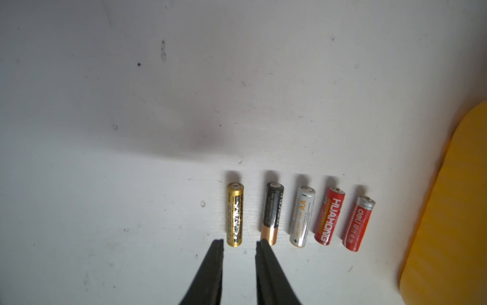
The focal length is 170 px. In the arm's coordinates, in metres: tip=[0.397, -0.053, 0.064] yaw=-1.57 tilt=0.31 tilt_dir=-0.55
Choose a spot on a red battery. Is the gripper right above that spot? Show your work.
Red battery: at (335, 195)
Where the gripper would land: (233, 209)
Offset right in the picture: about 0.086 m
Offset up in the picture: about 0.004 m
Picture right, in the arm's axes = (cos(yaw), sin(yaw)) = (cos(-1.57), sin(-1.57)) = (0.001, -1.000)
Picture up, in the arm's axes = (-sin(yaw), cos(yaw)) = (1.000, 0.001)
Move = offset right * picture right + offset up * picture up = 0.086 * (0.001, -1.000) + 0.004 * (1.000, 0.001) = (0.004, -0.086) m
Goal = tip + move = (0.397, -0.053) + (0.004, -0.086) = (0.401, -0.139) m
Distance to move = sqrt(0.004^2 + (-0.086)^2) = 0.086 m
Lined up (within 0.02 m)? 0.086 >= 0.02, so no
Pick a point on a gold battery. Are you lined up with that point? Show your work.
Gold battery: at (234, 187)
Where the gripper would land: (233, 209)
Offset right in the picture: about 0.001 m
Offset up in the picture: about 0.015 m
Picture right, in the arm's axes = (cos(yaw), sin(yaw)) = (cos(-1.57), sin(-1.57)) = (0.001, -1.000)
Picture up, in the arm's axes = (-sin(yaw), cos(yaw)) = (1.000, 0.001)
Move = offset right * picture right + offset up * picture up = 0.001 * (0.001, -1.000) + 0.015 * (1.000, 0.001) = (0.015, -0.001) m
Goal = tip + move = (0.397, -0.053) + (0.015, -0.001) = (0.412, -0.054) m
Distance to move = sqrt(0.015^2 + (-0.001)^2) = 0.015 m
Lined up (within 0.02 m)? 0.015 < 0.02, so yes
